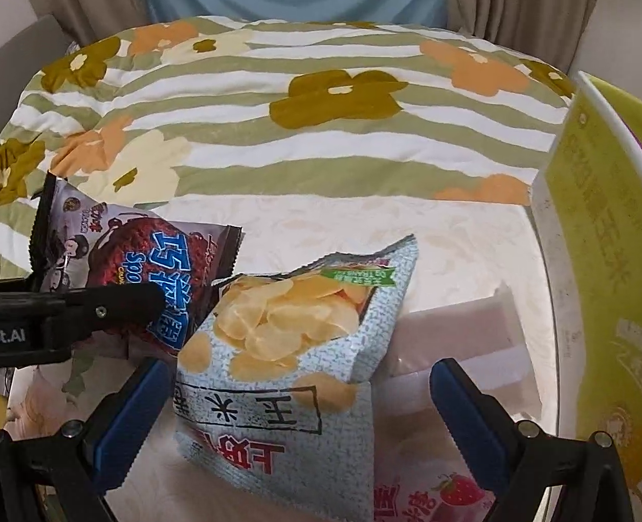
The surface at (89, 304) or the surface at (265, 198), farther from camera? surface at (265, 198)
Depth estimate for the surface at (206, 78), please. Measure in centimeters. 64.3
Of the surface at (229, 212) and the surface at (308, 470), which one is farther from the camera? surface at (229, 212)
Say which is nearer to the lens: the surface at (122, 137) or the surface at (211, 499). surface at (211, 499)
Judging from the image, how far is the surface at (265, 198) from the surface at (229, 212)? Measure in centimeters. 2.7
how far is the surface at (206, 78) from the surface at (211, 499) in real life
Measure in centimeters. 80.7
